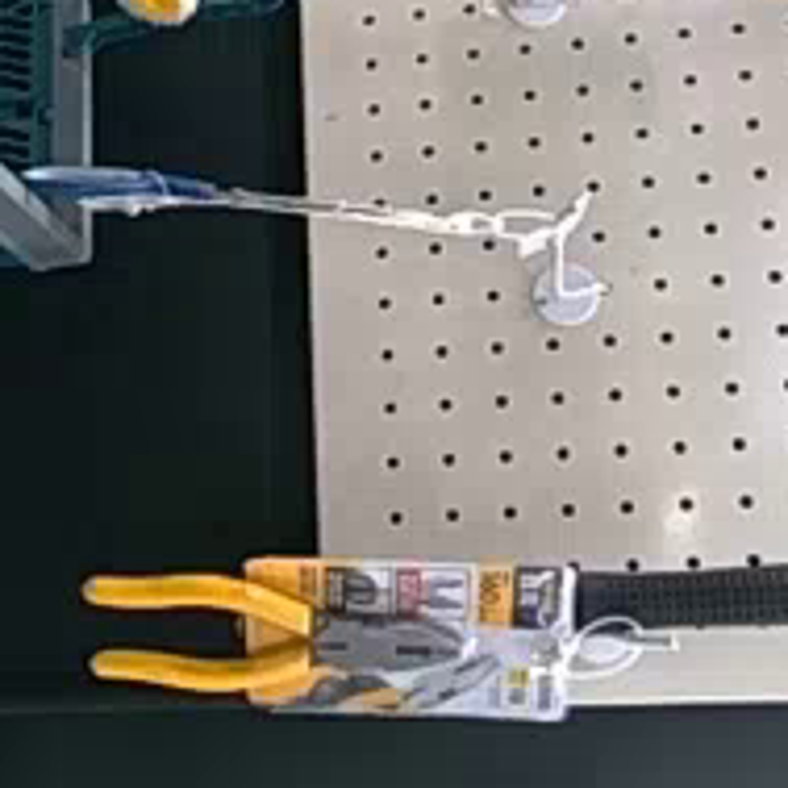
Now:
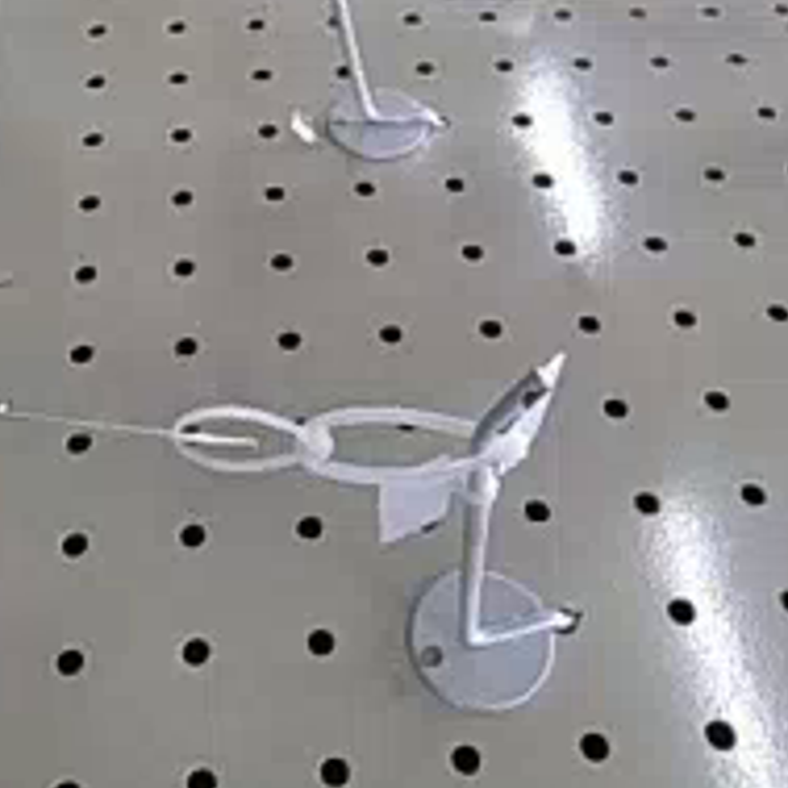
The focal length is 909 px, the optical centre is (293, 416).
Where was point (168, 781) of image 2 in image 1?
[429, 350]
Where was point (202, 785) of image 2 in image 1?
[442, 352]
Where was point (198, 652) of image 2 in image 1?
[439, 299]
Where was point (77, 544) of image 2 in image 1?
[383, 252]
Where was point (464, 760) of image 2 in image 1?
[552, 344]
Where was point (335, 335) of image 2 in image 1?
[505, 144]
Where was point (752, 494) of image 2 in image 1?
[710, 228]
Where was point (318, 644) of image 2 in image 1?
[492, 296]
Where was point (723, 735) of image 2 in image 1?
[667, 338]
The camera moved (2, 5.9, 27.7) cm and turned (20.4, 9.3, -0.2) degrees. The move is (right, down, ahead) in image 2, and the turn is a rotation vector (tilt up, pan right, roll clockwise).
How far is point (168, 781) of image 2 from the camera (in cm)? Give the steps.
Match in image 1: (429, 350)
Lens distortion: small
Without the rotation = (429, 350) rotated by (-20.4, -9.3, 0.2) degrees = (281, 681)
Parallax in x = 281 - 168 = 113 px
Pixels from centre = 281 - 293 = -12 px
Depth = (focal length · move right - pixels from centre · move ahead) / parallax = (909 · 2 - (-12) · 27.7) / 113 = (1818 - (-332.4)) / 113 = 2150.4 / 113 = 19.0 cm
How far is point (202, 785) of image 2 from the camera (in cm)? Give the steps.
Match in image 1: (442, 352)
Lens distortion: small
Without the rotation = (442, 352) rotated by (-20.4, -9.3, 0.2) degrees = (294, 683)
Parallax in y = 683 - 785 = -102 px
Pixels from centre = 683 - 416 = 267 px
Depth = (focal length · move down - pixels from centre · move ahead) / parallax = (909 · 5.9 - 267 · 27.7) / (-102) = (5363.1 - 7395.9) / (-102) = -2032.8 / (-102) = 19.9 cm
